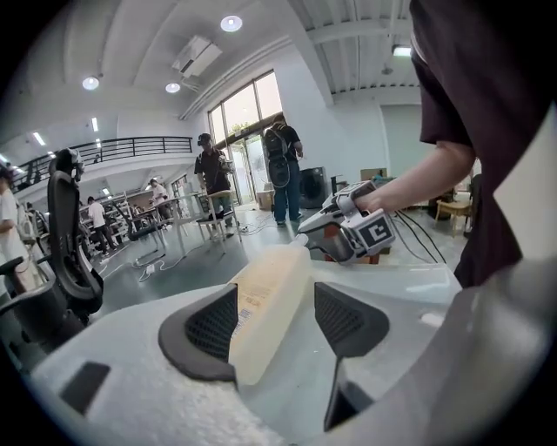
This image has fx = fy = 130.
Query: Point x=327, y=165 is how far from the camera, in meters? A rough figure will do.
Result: Roughly 3.04 m.
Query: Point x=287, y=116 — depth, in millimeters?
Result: The camera is 3014 mm from point x=287, y=116.
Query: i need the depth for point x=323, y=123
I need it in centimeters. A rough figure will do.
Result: It's roughly 273 cm from the lens.
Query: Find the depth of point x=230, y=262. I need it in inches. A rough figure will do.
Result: Roughly 49 in from the viewpoint.
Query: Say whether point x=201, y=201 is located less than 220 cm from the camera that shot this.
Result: yep
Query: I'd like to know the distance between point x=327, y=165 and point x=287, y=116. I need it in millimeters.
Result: That's roughly 1729 mm.
